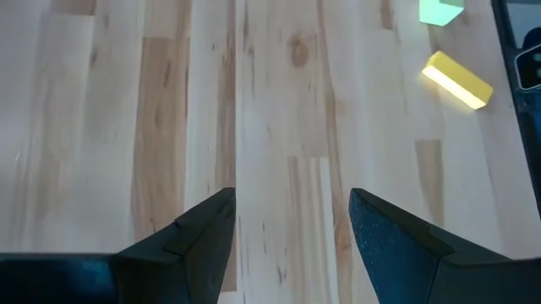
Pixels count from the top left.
1. In this picture, the light green block located at x=433, y=16 is left of the gripper or right?
right
2. How far is it, along the gripper's heading, from the fingertips to the light green block located at x=433, y=16? (in inches) Roughly is fine. Spell it out.
ten inches
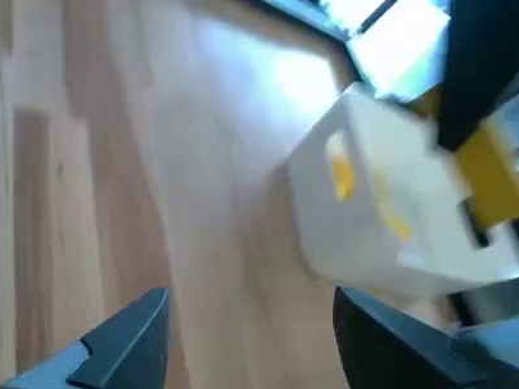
3. In this picture, the white bin located at x=410, y=193 is left of the gripper or right?
right
4. How far is it, along the gripper's heading, from the fingertips to the white bin located at x=410, y=193? (in inches) Roughly is fine. Spell it out.
fourteen inches
